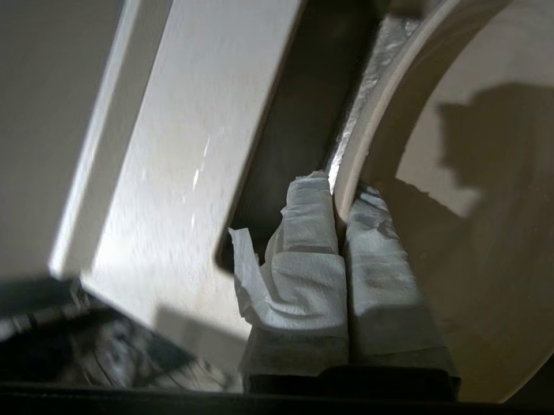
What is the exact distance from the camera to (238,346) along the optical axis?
0.389 meters

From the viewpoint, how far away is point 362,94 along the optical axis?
0.542m

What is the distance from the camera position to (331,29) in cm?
42.9

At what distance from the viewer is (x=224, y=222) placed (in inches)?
15.80
